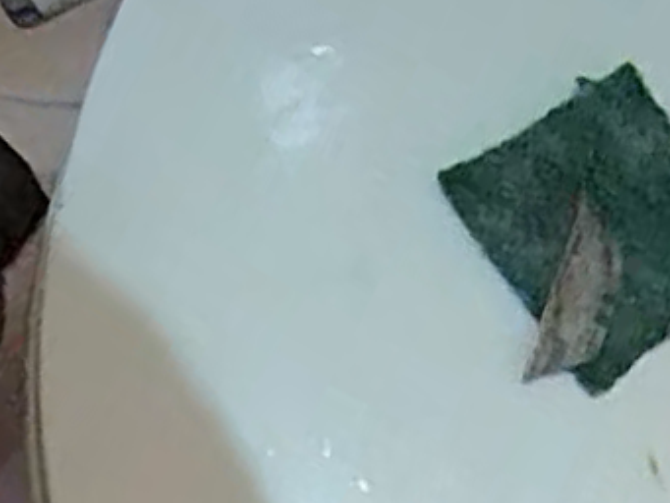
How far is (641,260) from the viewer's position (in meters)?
0.365

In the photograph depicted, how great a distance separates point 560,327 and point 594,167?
0.168ft

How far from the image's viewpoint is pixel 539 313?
1.187ft

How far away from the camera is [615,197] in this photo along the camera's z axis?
369 millimetres

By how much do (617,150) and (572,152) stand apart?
14mm

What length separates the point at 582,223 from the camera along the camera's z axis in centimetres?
36.7

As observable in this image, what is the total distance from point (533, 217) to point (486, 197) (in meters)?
0.016

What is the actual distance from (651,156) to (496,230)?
0.055 m

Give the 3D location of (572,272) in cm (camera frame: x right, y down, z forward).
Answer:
(7.1, 0.6, 36.2)

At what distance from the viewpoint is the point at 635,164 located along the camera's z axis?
0.375m

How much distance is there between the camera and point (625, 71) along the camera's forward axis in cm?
38.8

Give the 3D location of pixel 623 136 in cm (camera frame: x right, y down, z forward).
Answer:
(9.0, -3.6, 37.9)

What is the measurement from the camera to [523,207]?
37.0cm

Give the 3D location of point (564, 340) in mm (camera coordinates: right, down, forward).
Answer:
(67, 26, 358)

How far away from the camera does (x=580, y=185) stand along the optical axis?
371 millimetres

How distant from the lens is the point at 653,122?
38.4 centimetres

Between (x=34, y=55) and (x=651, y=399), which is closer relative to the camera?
(x=651, y=399)

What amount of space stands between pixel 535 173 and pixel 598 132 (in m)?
0.025

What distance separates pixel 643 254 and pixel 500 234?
4.3cm
